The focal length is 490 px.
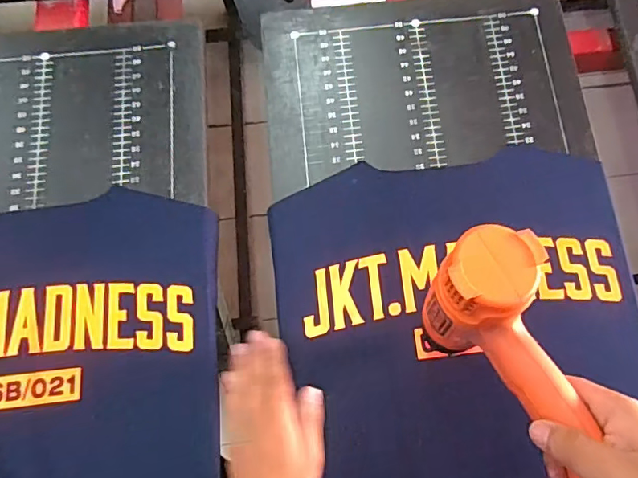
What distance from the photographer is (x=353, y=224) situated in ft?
1.88

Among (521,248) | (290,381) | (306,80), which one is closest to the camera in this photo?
(521,248)

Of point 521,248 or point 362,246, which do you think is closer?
point 521,248

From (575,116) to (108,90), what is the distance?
1.921ft

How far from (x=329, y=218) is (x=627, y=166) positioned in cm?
46.9

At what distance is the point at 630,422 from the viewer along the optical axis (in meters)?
0.28

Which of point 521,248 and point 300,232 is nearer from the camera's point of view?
point 521,248

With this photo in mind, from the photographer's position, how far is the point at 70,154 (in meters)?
0.63

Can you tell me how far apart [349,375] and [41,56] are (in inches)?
22.08

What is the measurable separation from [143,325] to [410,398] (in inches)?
11.88

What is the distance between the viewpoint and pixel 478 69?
1.996 feet

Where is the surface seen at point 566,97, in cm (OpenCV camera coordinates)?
(31.3, -17.9, 58.9)

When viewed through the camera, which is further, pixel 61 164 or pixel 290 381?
pixel 61 164

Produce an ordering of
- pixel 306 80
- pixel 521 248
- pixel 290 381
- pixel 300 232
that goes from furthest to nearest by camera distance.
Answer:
pixel 306 80 → pixel 300 232 → pixel 290 381 → pixel 521 248

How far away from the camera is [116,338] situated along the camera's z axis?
574 millimetres

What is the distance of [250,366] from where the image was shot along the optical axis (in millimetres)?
523

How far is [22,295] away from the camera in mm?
597

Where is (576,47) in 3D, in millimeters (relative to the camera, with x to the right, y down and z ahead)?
(380, -282, 682)

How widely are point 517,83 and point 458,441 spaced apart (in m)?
0.43

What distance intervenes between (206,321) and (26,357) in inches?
7.81

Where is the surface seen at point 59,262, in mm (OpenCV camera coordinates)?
(-296, 26, 607)

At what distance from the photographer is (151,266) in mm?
592

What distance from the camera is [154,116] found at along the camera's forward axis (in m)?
0.64
